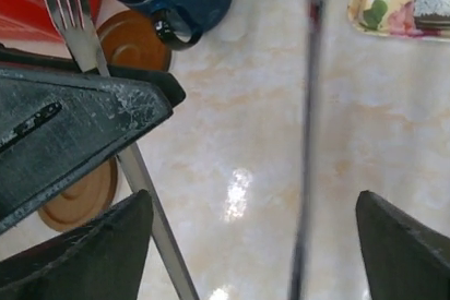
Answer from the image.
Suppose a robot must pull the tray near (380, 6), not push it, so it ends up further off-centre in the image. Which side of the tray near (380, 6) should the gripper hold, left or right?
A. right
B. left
A.
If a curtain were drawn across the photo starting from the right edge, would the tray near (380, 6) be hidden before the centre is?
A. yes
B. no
A.
